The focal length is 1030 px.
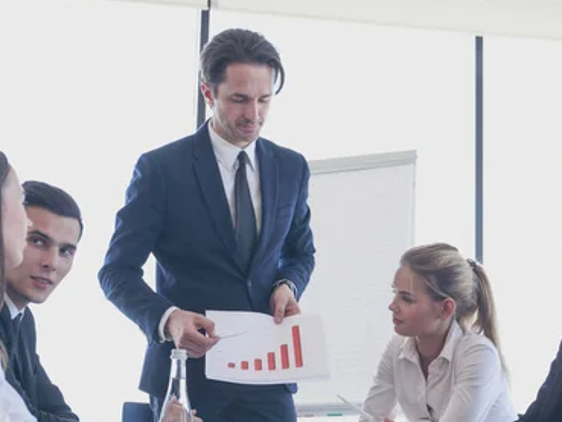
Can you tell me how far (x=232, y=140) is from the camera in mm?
2674

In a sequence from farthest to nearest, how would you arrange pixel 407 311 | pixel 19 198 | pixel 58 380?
pixel 58 380 > pixel 407 311 > pixel 19 198

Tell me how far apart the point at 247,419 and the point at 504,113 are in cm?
305

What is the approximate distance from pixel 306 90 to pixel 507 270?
1278mm

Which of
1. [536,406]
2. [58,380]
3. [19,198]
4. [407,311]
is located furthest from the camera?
[58,380]

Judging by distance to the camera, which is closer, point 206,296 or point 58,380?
point 206,296

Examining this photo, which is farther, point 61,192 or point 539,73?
point 539,73

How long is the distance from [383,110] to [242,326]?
2.79 metres

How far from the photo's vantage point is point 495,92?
16.6 feet

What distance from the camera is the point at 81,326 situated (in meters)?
4.37

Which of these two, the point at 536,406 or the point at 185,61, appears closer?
the point at 536,406

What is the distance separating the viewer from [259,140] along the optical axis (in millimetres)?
2768

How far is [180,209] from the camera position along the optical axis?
8.51ft

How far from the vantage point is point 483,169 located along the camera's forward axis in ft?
16.2

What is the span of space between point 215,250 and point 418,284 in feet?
2.22

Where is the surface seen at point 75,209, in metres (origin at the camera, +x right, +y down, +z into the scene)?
(-0.50, 0.00, 2.54)

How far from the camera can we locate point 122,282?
8.23ft

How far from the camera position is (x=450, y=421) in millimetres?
2574

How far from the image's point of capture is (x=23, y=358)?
231cm

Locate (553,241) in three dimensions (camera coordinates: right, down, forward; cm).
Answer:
(130, 15, 490)

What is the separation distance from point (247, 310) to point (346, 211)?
2060 millimetres

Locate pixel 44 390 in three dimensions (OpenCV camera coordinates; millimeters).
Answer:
(-566, 431, 2498)

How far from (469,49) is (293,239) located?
260cm
